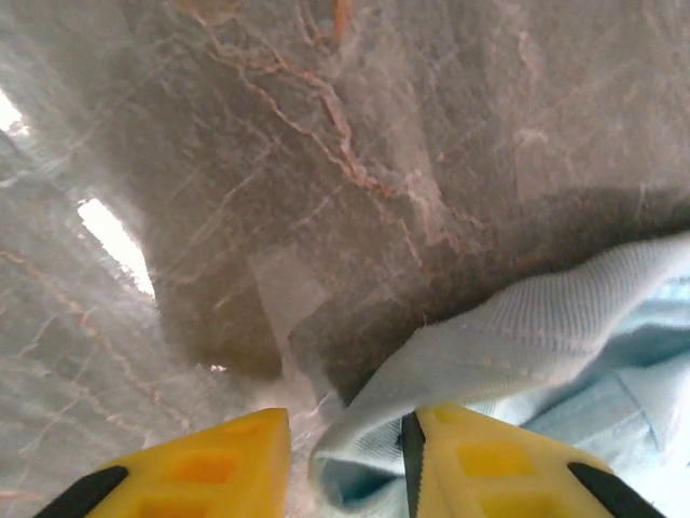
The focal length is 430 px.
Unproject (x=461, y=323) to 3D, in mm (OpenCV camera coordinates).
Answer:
(26, 13, 88)

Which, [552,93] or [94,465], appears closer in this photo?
[552,93]

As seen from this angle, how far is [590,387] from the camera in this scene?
9.8 cm

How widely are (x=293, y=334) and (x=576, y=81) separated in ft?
0.232

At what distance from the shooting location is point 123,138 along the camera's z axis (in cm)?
6.2

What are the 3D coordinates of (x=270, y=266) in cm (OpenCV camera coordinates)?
(-1.3, 0.1, 8.0)

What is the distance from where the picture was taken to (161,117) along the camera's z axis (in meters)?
0.062

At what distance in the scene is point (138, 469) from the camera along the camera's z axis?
0.204 ft

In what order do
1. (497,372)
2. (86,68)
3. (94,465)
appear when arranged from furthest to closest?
(94,465) → (497,372) → (86,68)

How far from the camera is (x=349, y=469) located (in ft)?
0.317

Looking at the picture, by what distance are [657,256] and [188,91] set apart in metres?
0.090

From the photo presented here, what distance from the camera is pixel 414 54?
0.208ft

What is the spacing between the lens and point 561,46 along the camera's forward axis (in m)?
0.067

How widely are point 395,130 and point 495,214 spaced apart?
2.8 centimetres

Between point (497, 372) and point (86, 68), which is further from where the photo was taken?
point (497, 372)

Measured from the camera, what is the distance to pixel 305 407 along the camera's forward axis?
0.107 m

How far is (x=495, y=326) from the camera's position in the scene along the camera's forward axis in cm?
8.4

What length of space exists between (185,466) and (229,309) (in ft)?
0.095

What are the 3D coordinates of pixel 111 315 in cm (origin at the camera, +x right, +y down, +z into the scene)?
(-4.3, 1.0, 8.0)

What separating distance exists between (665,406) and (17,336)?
5.27 inches

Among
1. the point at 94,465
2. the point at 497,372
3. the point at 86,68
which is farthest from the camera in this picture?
the point at 94,465

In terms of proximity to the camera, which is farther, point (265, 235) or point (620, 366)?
point (620, 366)

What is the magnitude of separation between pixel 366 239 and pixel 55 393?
0.237 feet
